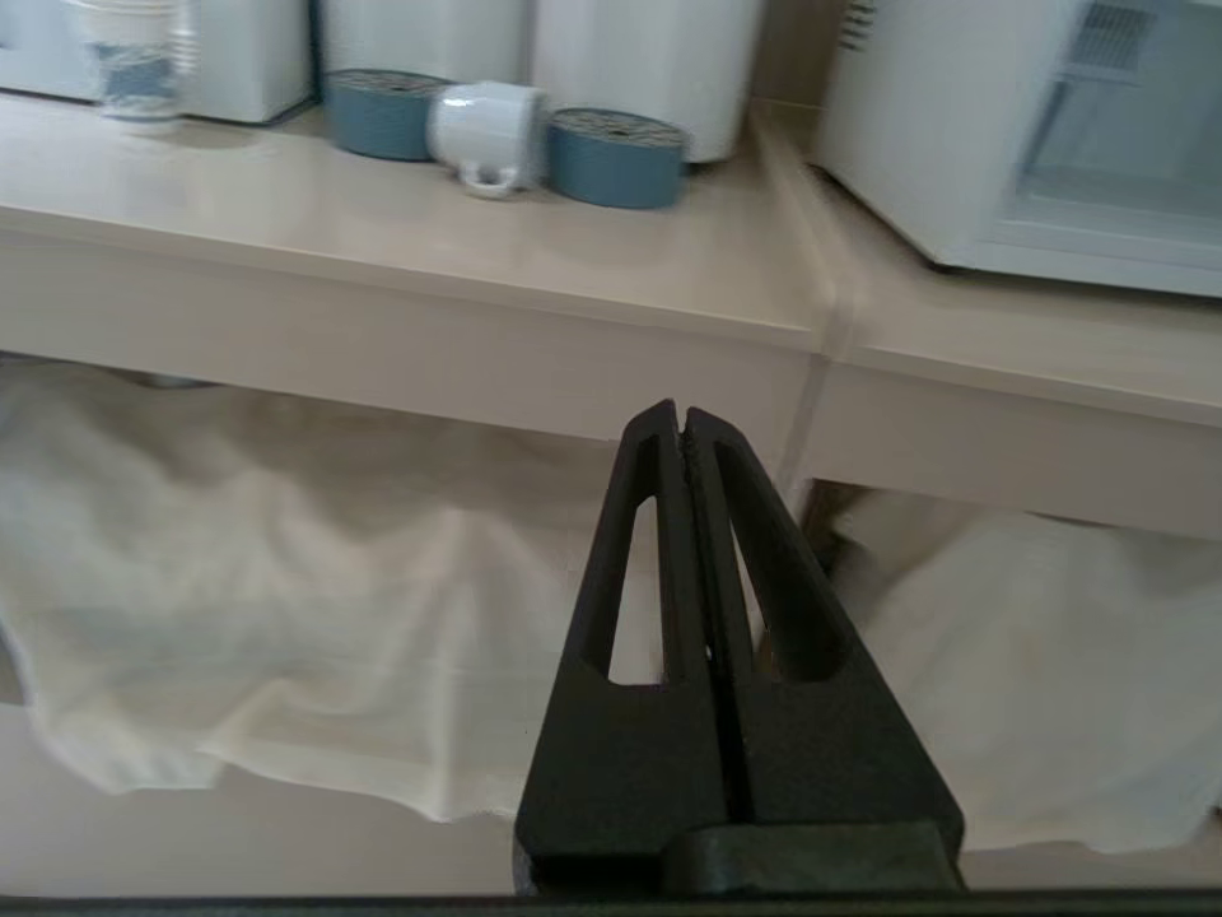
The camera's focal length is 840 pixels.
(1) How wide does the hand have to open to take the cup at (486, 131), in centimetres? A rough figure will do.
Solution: 9 centimetres.
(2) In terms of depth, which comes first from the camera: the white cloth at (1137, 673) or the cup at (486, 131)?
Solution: The cup.
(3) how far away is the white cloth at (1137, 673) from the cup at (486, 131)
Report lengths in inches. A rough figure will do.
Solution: 29 inches.
